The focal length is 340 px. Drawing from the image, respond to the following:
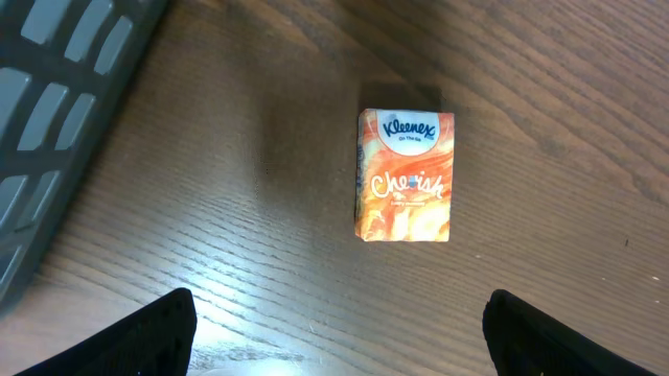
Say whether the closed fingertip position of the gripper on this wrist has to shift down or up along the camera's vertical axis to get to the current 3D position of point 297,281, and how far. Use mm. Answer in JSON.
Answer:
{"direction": "down", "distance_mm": 24}

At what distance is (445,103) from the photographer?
0.221 metres

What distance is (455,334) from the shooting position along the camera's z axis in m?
0.230

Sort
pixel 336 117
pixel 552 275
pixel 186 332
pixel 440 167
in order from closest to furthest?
pixel 186 332, pixel 440 167, pixel 336 117, pixel 552 275

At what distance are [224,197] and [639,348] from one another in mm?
318

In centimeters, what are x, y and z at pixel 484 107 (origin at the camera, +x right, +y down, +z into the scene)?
(9.8, -5.4, 22.5)

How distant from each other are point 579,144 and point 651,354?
170 millimetres

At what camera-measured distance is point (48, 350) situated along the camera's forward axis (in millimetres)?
195

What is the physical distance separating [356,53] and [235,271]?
0.504ft

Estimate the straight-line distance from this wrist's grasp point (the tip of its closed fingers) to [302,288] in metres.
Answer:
0.123

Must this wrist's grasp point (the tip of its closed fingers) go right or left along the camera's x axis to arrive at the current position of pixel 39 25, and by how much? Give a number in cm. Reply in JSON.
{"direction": "left", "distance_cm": 8.7}

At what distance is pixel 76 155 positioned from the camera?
0.518 feet

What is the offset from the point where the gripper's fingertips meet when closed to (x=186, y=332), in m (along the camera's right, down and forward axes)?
(-0.042, 0.007, 0.000)

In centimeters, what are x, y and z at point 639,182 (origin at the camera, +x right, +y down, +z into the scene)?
(22.0, -0.5, 24.5)

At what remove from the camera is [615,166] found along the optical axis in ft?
0.791

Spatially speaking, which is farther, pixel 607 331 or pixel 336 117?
pixel 607 331

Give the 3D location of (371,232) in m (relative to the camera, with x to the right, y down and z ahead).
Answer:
(0.019, 0.024, 0.189)

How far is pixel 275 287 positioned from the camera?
0.692ft

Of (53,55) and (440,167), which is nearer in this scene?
(53,55)

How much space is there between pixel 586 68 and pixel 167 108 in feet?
0.911

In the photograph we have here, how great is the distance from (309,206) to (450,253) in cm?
9.9

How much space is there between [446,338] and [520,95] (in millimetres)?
172

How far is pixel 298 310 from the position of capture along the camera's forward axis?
0.214 meters

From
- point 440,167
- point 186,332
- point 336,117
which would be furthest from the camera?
point 336,117

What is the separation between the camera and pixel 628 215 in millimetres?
245

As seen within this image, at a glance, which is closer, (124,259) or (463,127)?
(124,259)

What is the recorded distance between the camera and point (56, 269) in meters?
0.193
